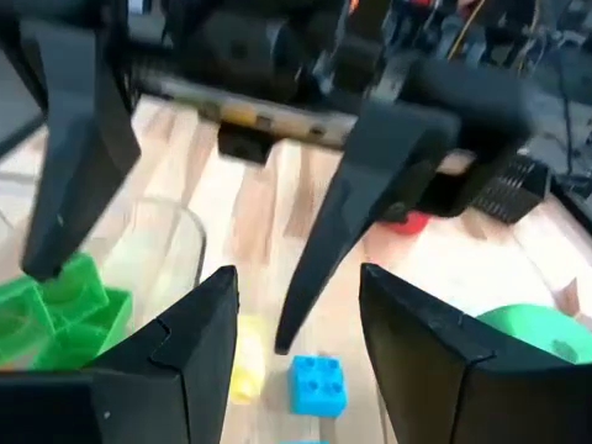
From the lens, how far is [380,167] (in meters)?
0.12

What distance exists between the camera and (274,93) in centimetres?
14.4

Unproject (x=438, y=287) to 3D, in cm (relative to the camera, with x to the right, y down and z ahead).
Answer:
(13.9, 6.5, 40.6)

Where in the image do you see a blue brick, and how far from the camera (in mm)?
[316,382], 259 mm

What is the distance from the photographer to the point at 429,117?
0.12 m

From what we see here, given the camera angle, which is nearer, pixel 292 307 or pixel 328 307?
pixel 292 307

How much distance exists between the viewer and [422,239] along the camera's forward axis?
465 mm

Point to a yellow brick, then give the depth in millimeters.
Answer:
(244, 358), 284 millimeters

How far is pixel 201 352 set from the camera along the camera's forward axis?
69mm

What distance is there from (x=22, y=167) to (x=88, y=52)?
0.32 metres

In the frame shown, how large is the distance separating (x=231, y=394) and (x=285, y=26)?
221mm

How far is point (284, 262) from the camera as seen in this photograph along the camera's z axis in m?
0.37

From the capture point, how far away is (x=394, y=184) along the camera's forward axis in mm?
128

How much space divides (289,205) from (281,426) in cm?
24.2

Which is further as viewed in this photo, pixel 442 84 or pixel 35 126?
pixel 35 126

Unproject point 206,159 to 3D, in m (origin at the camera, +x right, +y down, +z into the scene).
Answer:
(-0.107, -0.075, 0.476)

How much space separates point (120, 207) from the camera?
0.37 meters

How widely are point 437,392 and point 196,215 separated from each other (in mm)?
345

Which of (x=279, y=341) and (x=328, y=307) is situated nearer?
(x=279, y=341)
